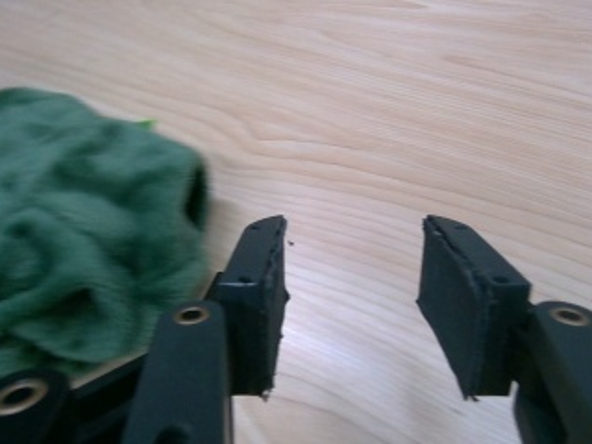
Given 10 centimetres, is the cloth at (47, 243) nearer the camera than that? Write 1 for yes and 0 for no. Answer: 0
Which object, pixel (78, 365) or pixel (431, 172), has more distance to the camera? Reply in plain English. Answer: Pixel (431, 172) is deeper.
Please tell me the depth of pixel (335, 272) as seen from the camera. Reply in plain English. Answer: Around 17.4 centimetres.
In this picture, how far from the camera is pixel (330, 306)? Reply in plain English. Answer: Roughly 16.5 centimetres from the viewpoint.
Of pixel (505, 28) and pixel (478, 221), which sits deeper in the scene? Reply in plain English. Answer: Pixel (505, 28) is the more distant one.
